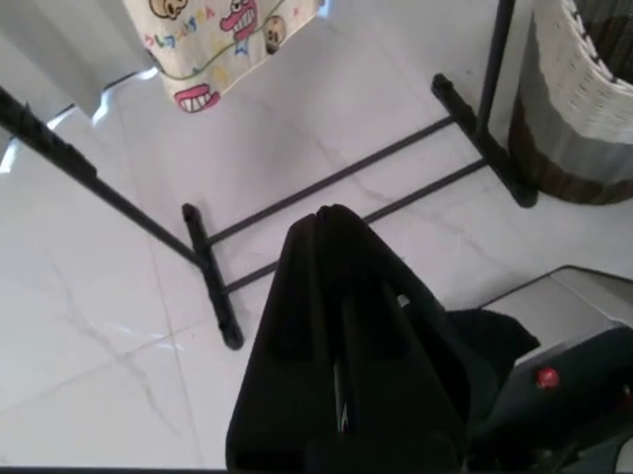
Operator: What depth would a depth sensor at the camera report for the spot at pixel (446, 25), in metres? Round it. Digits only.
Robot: 1.16
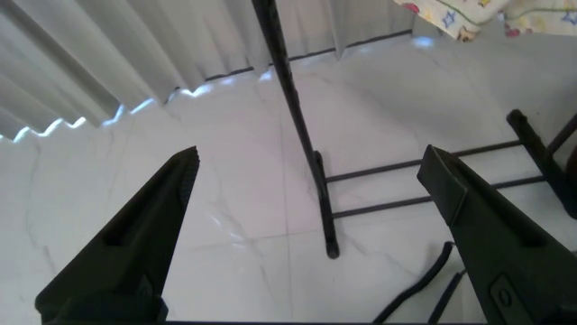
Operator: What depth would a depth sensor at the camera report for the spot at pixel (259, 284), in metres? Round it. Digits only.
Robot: 0.92
